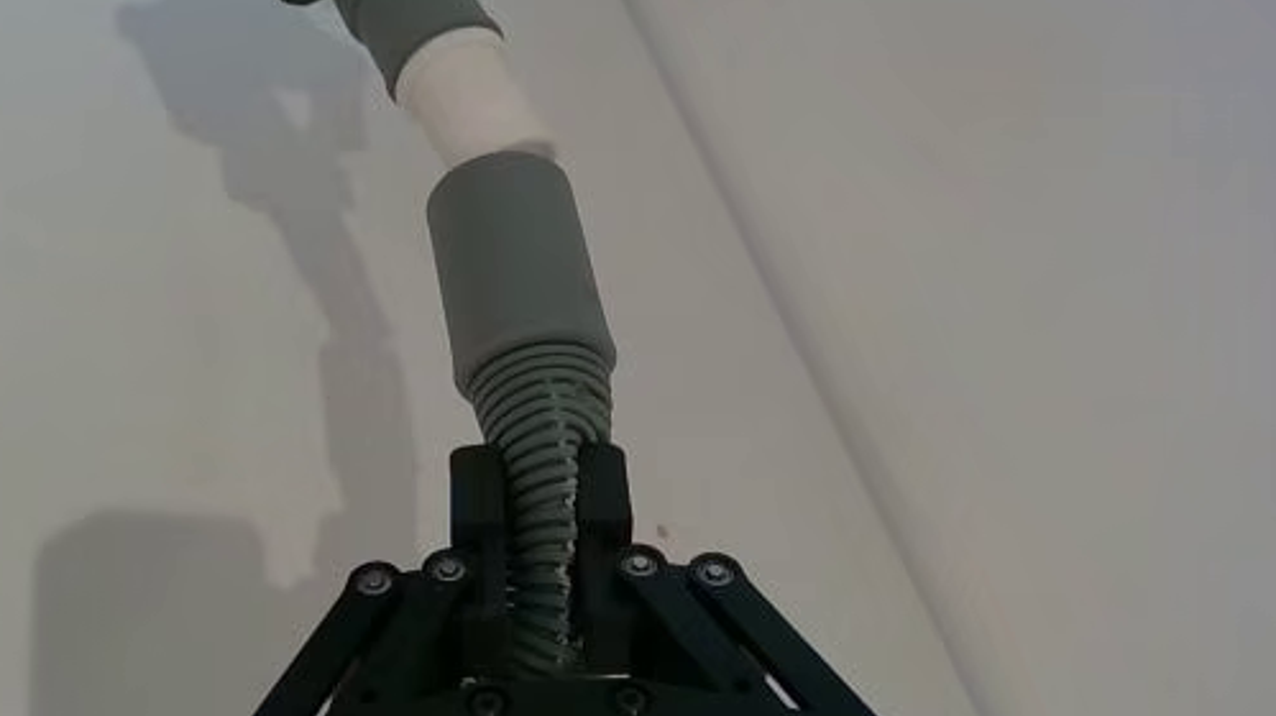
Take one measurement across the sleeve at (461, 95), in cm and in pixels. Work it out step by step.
Real span ~ 2.4 cm
Edges: (433, 39), (489, 151)
Apparent span = sqrt((489 - 433)**2 + (151 - 39)**2) = 125 px
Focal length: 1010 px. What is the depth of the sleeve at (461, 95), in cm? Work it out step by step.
Distance = focal length * real span / apparent span = 1010 * 2.4 / 125 = 19.4 cm
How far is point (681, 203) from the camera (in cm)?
48.1
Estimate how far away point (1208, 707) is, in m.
0.39
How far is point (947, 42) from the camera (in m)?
0.52
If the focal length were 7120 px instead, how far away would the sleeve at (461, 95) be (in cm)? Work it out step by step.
Distance = focal length * real span / apparent span = 7120 * 2.4 / 125 = 136.7 cm
